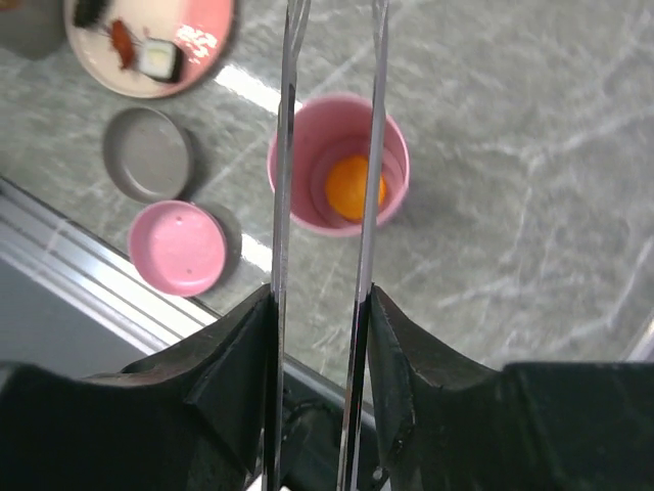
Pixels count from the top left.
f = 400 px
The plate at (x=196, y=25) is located 44.1 centimeters from the end effector's fingertips.
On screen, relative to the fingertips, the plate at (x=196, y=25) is higher.
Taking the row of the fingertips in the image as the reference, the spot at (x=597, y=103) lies above it.
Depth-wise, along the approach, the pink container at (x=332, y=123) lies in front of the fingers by 20.8 centimeters.
